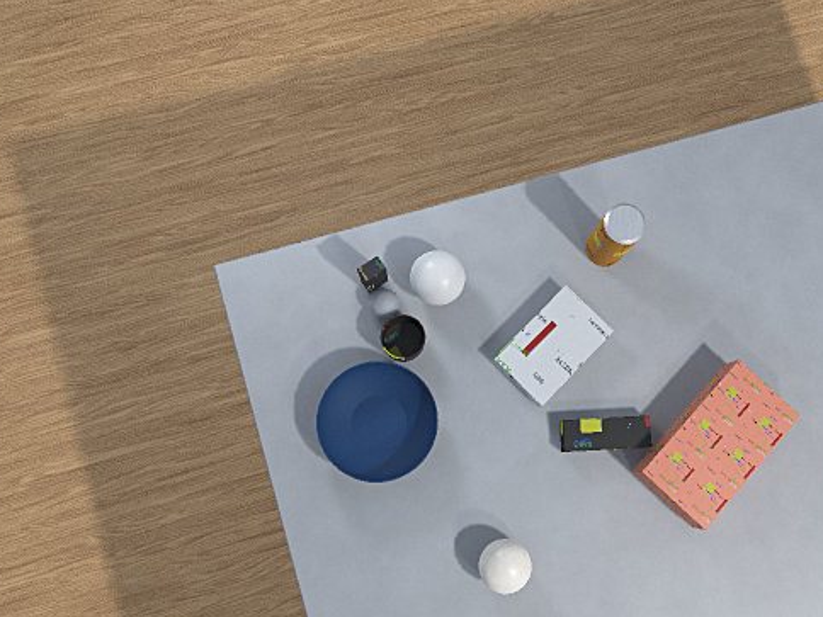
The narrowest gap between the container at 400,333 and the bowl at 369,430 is 0.7cm.
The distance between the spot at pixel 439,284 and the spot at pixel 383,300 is 8.0cm.
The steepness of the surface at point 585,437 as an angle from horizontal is 0°.
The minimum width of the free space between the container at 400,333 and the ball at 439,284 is 2.6cm.
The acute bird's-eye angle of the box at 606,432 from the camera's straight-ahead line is 90°.
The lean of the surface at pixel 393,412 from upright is 89°.
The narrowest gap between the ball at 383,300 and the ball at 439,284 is 2.2cm.
